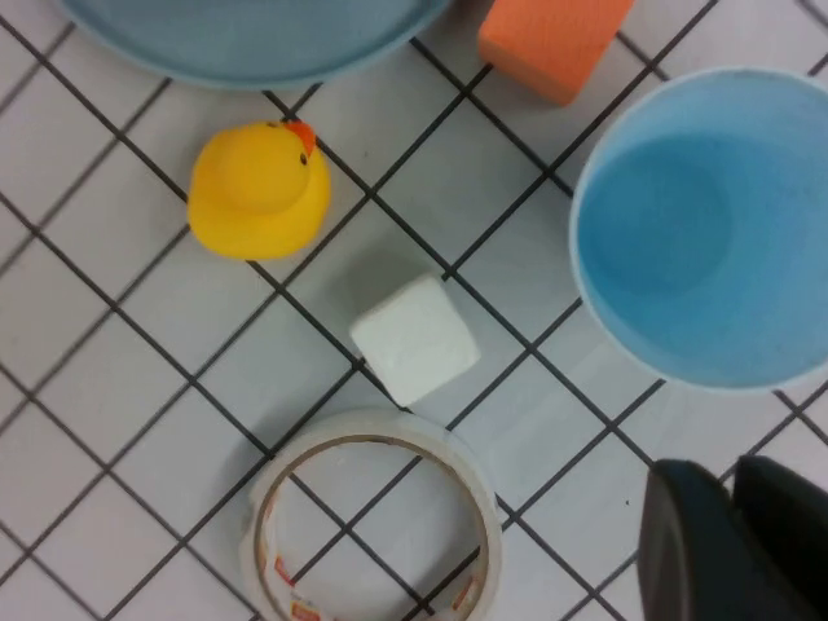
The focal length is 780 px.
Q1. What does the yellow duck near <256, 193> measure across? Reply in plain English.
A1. It measures about 4.8 centimetres.

